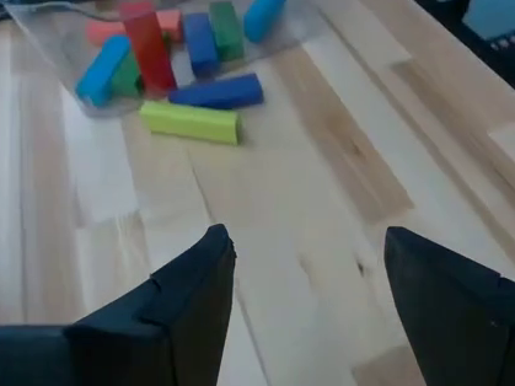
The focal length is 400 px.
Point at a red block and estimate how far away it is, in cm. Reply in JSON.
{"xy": [137, 12], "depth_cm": 28.8}
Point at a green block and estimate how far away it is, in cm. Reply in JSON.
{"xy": [224, 19], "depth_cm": 37.8}
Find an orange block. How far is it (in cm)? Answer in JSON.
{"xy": [169, 16], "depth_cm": 38.5}
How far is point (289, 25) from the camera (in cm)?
39.6
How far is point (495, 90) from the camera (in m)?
0.34
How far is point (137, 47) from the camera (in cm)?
30.4
